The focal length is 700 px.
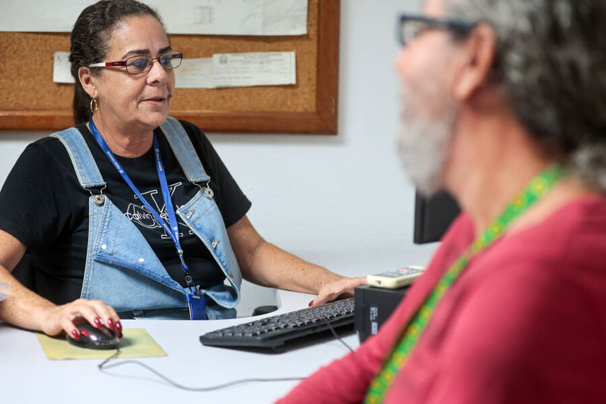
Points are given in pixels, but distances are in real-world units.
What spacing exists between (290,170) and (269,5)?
53 cm

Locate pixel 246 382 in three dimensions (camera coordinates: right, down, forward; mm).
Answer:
(-84, 271, 1057)

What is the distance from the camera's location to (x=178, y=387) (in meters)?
1.03

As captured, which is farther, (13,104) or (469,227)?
(13,104)

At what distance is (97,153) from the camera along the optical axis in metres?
1.66

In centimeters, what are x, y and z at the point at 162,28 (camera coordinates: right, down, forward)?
(-35, -43, 174)

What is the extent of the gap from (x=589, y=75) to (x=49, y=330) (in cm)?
103

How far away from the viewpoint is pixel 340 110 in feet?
7.68

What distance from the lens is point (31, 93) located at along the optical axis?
2.20 m

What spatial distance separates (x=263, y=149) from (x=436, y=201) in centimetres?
106

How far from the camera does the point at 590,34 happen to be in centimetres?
55

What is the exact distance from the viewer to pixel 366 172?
7.84ft

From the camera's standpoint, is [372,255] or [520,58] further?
[372,255]

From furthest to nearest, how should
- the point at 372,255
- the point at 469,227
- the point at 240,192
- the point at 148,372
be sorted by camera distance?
the point at 372,255 → the point at 240,192 → the point at 148,372 → the point at 469,227

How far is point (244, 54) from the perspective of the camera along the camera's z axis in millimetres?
2238

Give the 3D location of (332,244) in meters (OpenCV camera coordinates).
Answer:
(0.10, 0.14, 2.40)

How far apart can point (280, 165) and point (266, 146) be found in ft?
0.25

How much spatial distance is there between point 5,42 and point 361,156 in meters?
1.18

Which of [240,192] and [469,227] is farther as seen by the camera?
[240,192]

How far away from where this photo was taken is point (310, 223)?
238 centimetres

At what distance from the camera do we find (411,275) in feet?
3.92

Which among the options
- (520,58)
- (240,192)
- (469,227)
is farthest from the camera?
(240,192)

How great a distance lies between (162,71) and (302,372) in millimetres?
901
